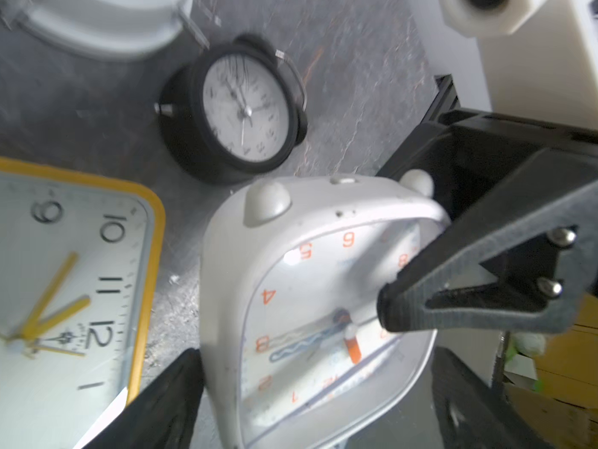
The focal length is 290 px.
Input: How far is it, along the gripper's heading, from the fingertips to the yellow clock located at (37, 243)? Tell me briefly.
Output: 1.8 inches ahead.
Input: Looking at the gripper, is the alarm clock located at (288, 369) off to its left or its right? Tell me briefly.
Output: Going by the photo, left.
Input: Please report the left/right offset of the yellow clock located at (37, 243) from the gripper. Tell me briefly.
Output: From here, 5.1 inches to the left.
